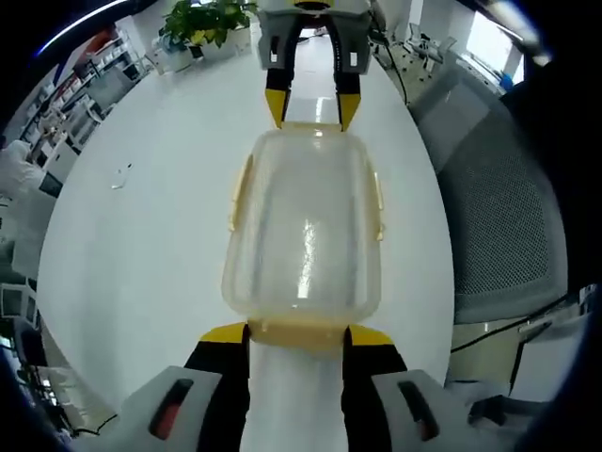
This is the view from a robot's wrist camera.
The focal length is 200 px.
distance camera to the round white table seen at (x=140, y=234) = 243 mm
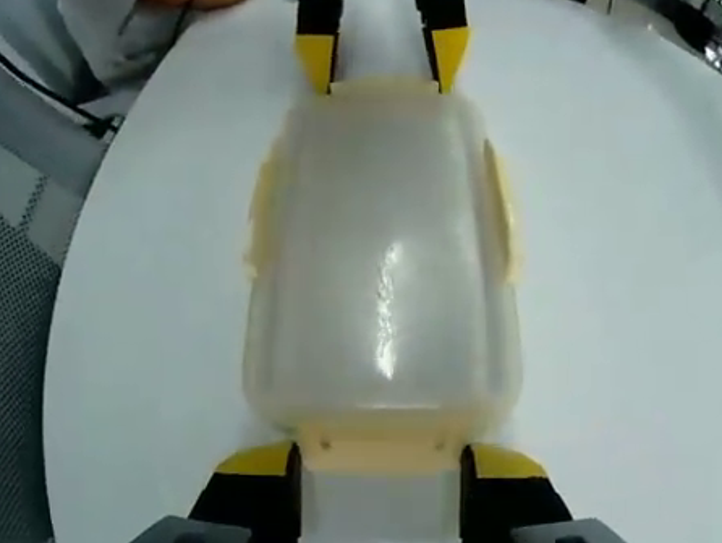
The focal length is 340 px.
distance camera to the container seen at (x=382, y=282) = 138 mm
